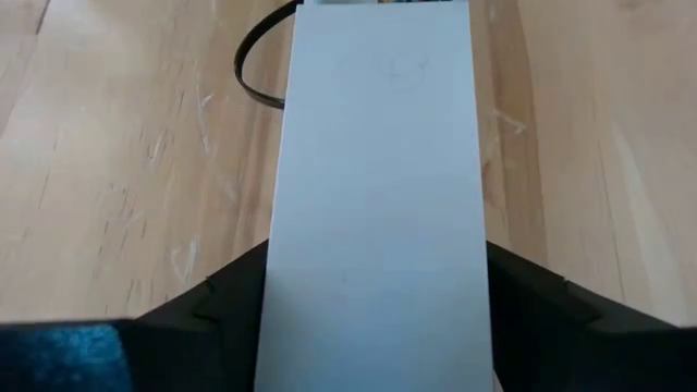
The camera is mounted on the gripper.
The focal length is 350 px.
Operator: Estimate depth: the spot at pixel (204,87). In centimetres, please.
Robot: Approx. 16.5 centimetres.
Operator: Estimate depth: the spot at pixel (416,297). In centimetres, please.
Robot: Approx. 7.9 centimetres.
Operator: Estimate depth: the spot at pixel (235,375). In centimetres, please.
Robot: Approx. 7.0 centimetres.
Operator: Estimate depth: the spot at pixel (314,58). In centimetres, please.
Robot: Approx. 9.4 centimetres.
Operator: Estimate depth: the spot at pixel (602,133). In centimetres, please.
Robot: Approx. 13.8 centimetres.
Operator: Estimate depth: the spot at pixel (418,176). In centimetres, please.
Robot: Approx. 8.6 centimetres.
